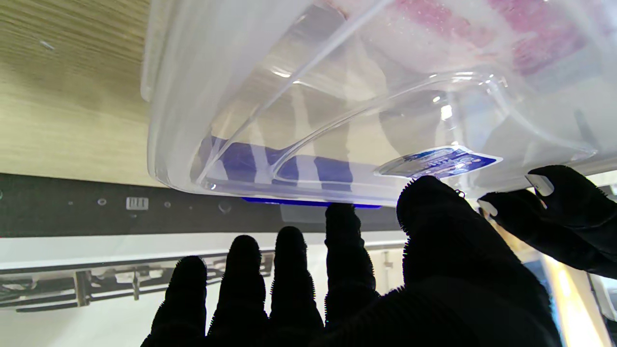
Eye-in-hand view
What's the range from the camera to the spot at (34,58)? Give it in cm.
13 cm
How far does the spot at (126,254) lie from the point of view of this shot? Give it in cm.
33 cm
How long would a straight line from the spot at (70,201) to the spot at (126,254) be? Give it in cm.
9 cm
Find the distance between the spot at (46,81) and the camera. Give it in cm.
15 cm
